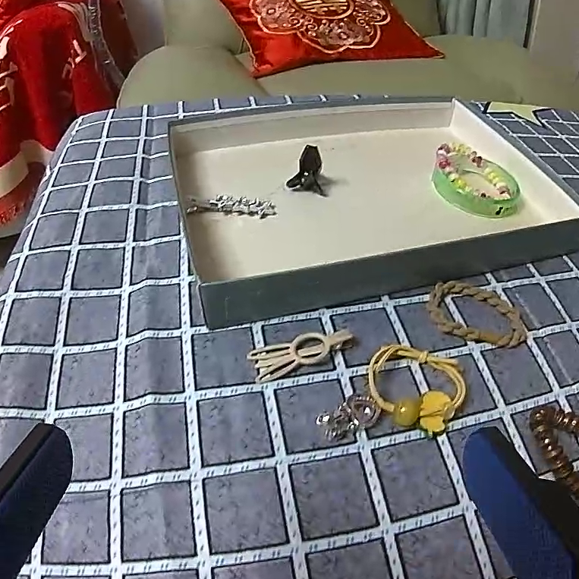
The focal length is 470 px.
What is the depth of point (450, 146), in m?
0.35
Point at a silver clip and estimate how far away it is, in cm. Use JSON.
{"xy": [234, 208], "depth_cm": 32.8}
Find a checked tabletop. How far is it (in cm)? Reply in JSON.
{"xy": [184, 496], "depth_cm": 19.2}
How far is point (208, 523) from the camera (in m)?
0.18
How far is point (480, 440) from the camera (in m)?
0.10
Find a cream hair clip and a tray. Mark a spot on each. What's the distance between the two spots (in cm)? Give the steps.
Cream hair clip: pixel (302, 356), depth ≈ 24.2 cm
Tray: pixel (382, 276), depth ≈ 26.2 cm
Offset in the image plane ≈ 6.4 cm
Depth offset = 26.2 - 24.2 = 2.0 cm
Total distance = sqrt(offset in the image plane^2 + depth offset^2) = sqrt(6.4^2 + 2.0^2) = 6.7 cm
